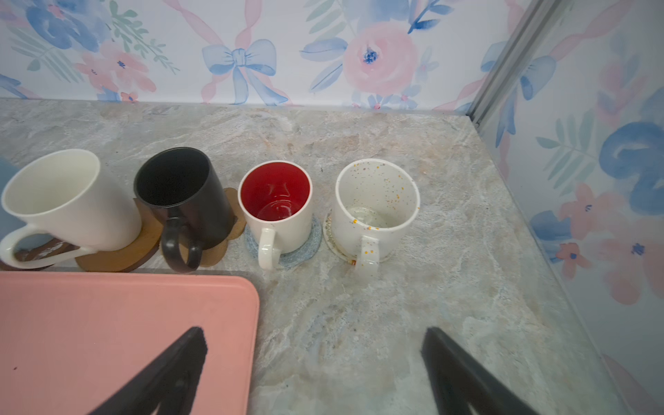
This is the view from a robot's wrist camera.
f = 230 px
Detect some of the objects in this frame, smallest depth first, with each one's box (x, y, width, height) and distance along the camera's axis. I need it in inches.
- pink tray: [0, 271, 259, 144]; 10.0 in
- white mug: [0, 149, 141, 120]; 10.8 in
- brown wooden coaster: [76, 199, 87, 73]; 11.8 in
- brown wooden coaster: [0, 238, 78, 33]; 12.0 in
- blue round coaster: [243, 216, 79, 53]; 12.0 in
- beige round coaster: [179, 239, 49, 28]; 12.1 in
- black mug: [134, 147, 101, 127]; 12.3 in
- white mug: [331, 158, 89, 116]; 12.6 in
- white mug: [238, 160, 75, 110]; 13.1 in

